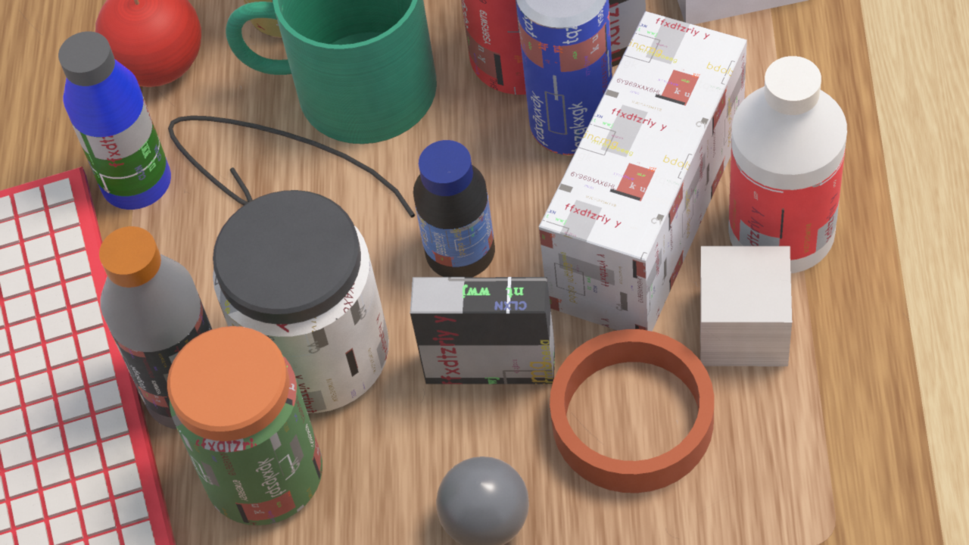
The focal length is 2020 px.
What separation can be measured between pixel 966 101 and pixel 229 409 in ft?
4.130

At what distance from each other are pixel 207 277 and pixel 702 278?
0.305 m

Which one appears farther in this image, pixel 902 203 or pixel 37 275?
pixel 902 203

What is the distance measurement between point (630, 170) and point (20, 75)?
0.437m

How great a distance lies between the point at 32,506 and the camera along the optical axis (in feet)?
3.742

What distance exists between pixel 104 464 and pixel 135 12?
0.967ft

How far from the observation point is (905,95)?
6.946ft

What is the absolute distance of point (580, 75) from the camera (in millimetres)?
1184

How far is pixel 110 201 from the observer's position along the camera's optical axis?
1.263 metres

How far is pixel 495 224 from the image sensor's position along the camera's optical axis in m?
1.235

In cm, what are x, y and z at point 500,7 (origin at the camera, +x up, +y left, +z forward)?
(15.8, -1.0, 120.6)

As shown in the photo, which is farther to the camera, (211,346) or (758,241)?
(758,241)

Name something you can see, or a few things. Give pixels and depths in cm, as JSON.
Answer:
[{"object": "jar", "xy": [244, 425], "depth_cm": 104.4}]

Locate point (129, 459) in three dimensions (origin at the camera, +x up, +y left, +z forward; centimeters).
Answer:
(-10.6, 20.2, 115.1)

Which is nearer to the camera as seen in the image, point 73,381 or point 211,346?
point 211,346

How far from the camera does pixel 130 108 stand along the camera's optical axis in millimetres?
1191

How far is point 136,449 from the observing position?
1.158 meters

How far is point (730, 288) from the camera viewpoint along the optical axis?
1.138 m
